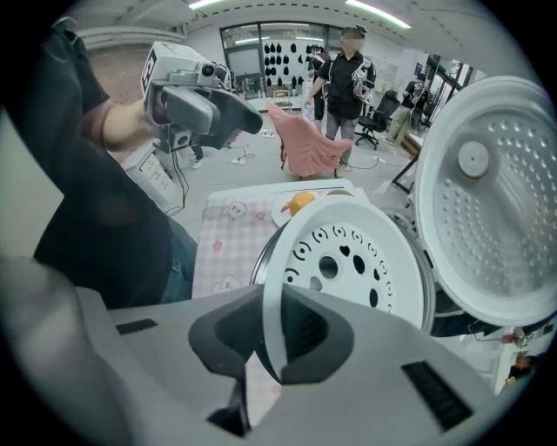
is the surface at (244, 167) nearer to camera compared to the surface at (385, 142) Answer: Yes.
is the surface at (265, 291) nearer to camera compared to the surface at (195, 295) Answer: Yes.
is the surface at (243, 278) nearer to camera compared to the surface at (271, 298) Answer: No.
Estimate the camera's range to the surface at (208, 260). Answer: 36.1 centimetres.
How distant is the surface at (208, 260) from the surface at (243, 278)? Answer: 12.3 centimetres.
